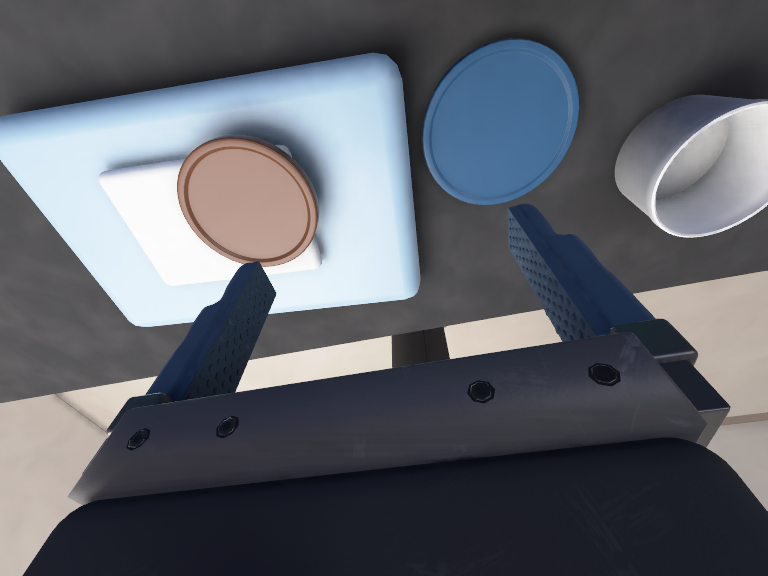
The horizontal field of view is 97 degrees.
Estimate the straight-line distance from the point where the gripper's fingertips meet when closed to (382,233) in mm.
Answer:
125

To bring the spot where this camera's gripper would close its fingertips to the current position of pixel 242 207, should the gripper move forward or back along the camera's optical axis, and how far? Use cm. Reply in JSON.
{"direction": "forward", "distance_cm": 8.6}

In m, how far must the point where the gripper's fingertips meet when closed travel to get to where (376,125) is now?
0.119

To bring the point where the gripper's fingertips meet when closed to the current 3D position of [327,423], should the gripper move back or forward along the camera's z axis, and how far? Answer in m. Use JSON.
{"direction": "back", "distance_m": 0.090}

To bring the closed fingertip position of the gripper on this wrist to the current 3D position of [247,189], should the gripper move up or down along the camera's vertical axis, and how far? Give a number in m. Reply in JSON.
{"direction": "up", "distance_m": 0.052}

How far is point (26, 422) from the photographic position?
1.601m

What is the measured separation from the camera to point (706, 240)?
318 millimetres

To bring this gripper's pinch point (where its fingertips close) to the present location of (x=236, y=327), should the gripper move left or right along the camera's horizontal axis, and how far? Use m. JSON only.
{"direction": "left", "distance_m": 0.055}

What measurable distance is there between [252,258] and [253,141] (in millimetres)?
89

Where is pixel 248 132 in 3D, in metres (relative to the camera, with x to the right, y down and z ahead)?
(-0.092, -0.105, 0.230)

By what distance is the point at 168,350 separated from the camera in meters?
0.411

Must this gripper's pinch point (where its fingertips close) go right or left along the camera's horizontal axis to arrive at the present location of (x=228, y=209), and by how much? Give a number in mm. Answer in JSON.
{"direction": "left", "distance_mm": 109}

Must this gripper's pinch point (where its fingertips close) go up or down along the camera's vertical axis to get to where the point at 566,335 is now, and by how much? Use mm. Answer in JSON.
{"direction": "down", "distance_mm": 29}

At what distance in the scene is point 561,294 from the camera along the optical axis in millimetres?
98

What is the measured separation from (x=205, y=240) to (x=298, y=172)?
9.2 centimetres

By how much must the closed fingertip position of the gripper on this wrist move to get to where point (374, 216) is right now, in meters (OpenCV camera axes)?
(-0.006, -0.041, 0.113)

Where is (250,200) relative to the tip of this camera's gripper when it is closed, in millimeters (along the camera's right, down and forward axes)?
(-92, -46, 83)

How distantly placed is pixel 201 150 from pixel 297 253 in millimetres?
90

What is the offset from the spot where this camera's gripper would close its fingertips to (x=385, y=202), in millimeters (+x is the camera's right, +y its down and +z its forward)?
(2, -50, 106)

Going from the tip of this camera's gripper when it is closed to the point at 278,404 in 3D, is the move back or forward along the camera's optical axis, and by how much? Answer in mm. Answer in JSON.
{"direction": "back", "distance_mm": 84}
